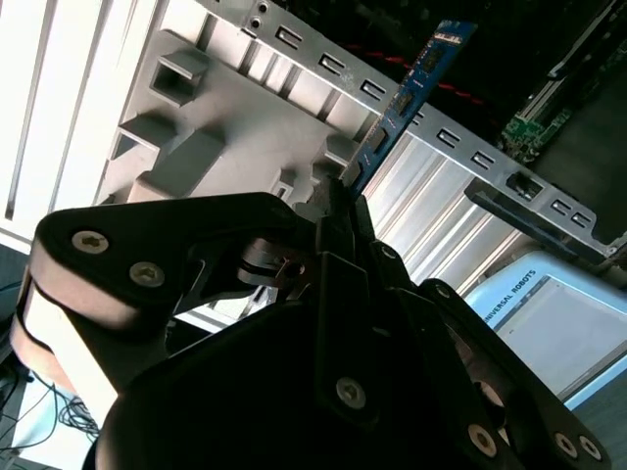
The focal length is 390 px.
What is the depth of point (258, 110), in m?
0.346
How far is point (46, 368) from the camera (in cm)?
8.7
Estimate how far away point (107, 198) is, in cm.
38.9
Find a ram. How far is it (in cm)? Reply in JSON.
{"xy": [407, 92], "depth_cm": 15.2}
